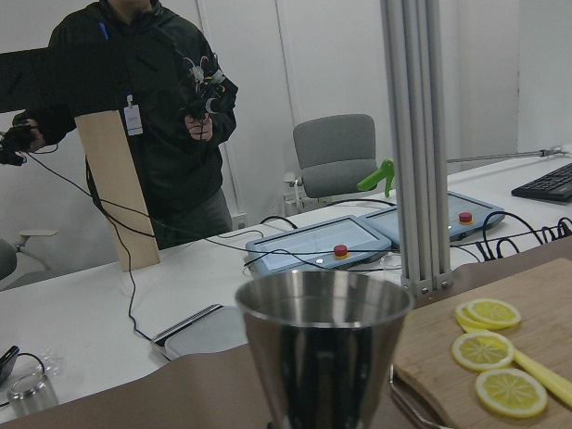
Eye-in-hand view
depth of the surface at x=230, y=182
Approx. 2.49 m.

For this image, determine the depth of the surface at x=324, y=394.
Approx. 0.22 m.

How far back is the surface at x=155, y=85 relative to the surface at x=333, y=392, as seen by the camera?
Approx. 0.77 m.

